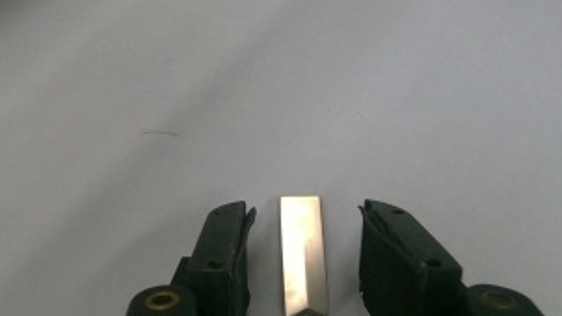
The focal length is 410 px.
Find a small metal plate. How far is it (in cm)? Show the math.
Pixel: (298, 207)
Endpoints: (284, 266), (325, 264)
Apparent size = sqrt((325 - 284)**2 + (266 - 264)**2) = 41 px
True size ~ 1.1 cm
Depth = focal length * true size / apparent size = 410 * 1.1 / 41 = 11.0 cm
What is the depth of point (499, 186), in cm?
12.4
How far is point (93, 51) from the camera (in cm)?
13.5
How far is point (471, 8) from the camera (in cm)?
14.7
